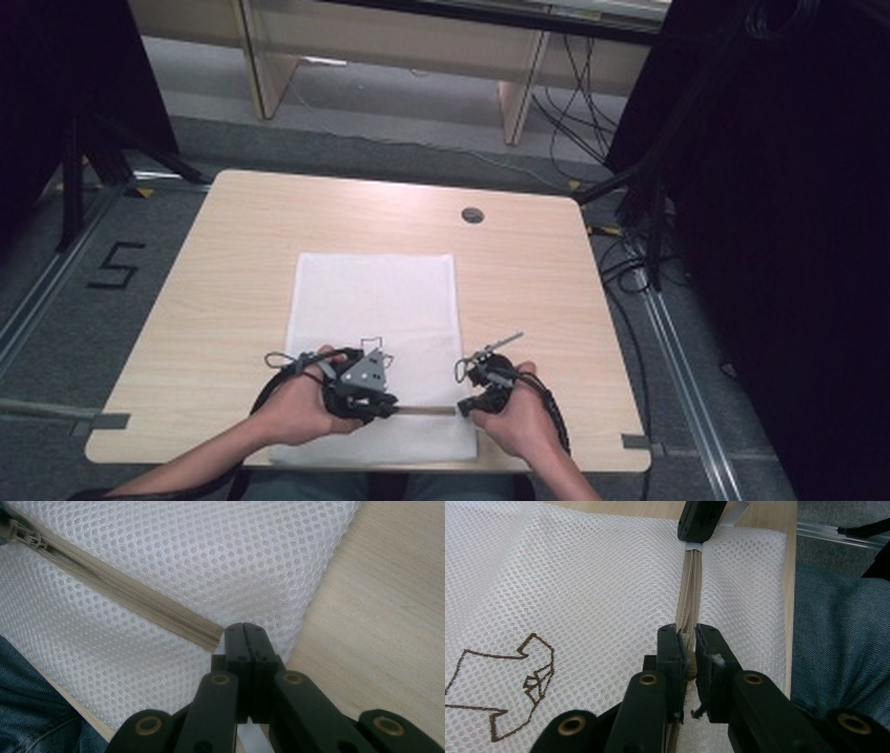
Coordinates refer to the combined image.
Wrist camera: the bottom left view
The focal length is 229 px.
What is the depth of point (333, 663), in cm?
10.8
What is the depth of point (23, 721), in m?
0.21
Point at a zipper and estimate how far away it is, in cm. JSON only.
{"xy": [130, 598], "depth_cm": 11.9}
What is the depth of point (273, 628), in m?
0.10
